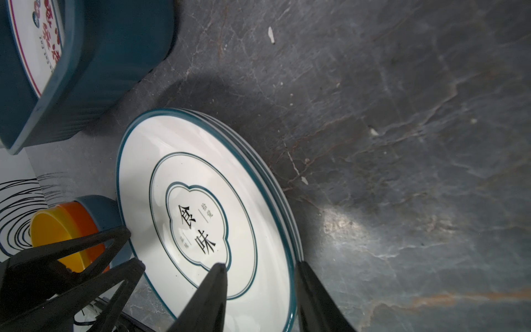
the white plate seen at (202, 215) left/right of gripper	left
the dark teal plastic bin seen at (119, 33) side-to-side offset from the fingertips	left by 3 inches
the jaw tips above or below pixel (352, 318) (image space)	above
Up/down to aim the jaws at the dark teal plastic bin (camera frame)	up
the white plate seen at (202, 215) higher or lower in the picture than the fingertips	higher
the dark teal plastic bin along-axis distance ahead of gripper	3 inches
